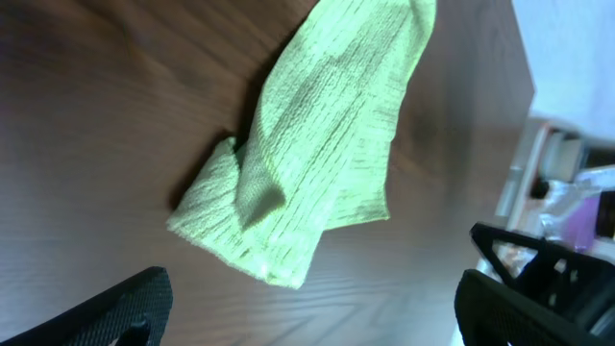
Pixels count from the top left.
Estimate how much forward motion is left before the fingertips come level with the lime-green cloth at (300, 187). I need it in meters. Answer: About 0.133 m
Tell me the sideways distance I'd have to cover to line up with the lime-green cloth. I need it in meters. Answer: Left 0.007 m
